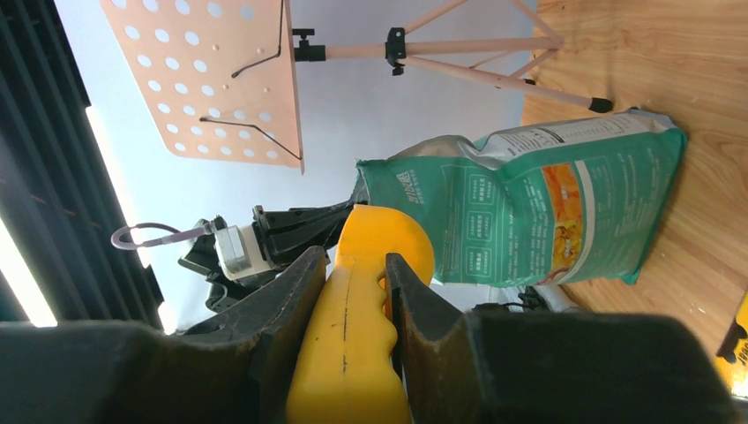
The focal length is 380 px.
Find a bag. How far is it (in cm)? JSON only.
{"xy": [536, 202], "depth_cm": 37.7}
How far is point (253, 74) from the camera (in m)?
0.575
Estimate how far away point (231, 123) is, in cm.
63.3
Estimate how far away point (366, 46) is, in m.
0.592
